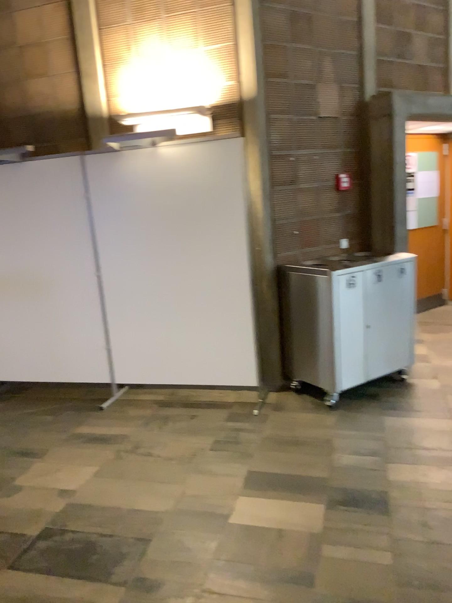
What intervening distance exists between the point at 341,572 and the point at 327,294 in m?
1.77

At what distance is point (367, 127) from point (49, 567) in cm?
383

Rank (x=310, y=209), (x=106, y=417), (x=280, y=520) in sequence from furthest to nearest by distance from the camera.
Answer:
(x=310, y=209) > (x=106, y=417) > (x=280, y=520)

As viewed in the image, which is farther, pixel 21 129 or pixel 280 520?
pixel 21 129

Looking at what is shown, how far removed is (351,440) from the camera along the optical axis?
3105 millimetres

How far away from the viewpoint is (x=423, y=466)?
109 inches

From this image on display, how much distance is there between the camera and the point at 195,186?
3559 millimetres

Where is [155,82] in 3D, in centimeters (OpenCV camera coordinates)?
(-53, -161, 371)

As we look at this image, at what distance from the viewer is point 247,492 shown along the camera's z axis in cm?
264

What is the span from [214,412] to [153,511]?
1.19 m

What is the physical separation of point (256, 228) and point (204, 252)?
1.41 feet

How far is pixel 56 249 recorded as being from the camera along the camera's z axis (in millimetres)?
3959

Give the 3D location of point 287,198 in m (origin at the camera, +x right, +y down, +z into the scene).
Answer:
(0.46, -0.78, 3.84)

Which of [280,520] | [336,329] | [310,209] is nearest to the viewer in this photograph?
[280,520]

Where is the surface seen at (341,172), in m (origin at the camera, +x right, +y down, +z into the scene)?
(0.95, -1.06, 4.14)

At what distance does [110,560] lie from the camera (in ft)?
7.25

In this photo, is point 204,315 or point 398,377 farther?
point 398,377

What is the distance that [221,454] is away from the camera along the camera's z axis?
10.00ft

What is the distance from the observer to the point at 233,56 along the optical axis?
354cm

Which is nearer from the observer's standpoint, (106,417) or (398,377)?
(106,417)

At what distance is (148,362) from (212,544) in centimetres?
190

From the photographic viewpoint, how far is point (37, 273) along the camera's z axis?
4.05 m

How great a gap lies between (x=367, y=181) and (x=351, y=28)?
3.99ft
